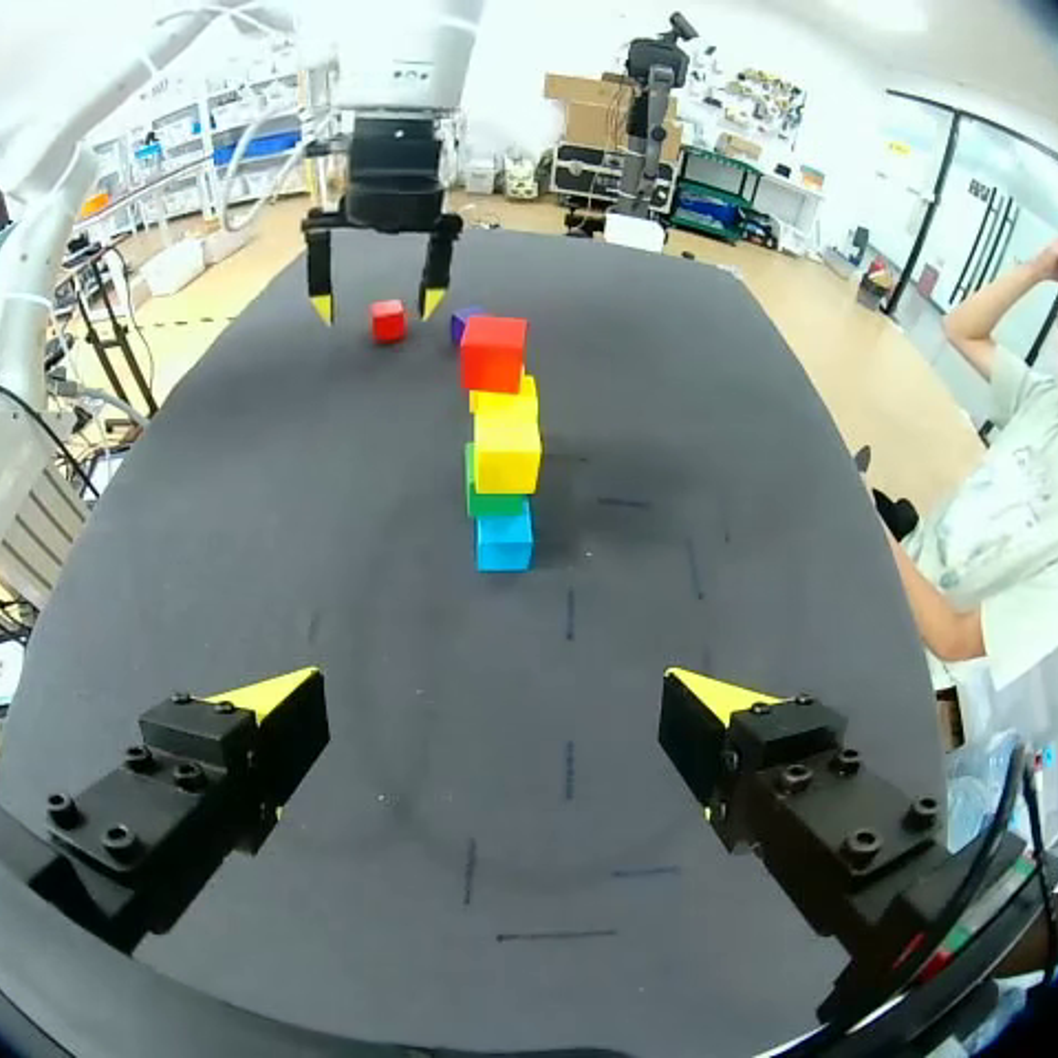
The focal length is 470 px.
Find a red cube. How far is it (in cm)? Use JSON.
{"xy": [492, 342], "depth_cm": 21.6}
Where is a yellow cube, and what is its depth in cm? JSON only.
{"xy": [508, 441], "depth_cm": 21.5}
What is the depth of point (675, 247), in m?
2.596
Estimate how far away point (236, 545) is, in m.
0.269
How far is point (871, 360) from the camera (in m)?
2.039
